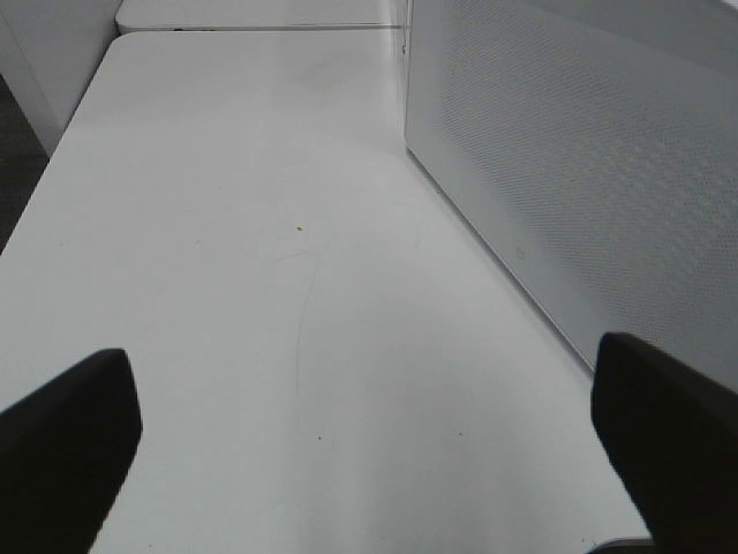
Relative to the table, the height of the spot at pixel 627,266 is ten centimetres.
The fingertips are twenty-four centimetres off the table.
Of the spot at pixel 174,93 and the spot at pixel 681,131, the spot at pixel 681,131 is higher.
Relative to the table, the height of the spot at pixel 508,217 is five centimetres.
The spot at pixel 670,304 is ten centimetres above the table.
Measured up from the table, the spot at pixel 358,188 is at zero centimetres.
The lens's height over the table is thirty-five centimetres.
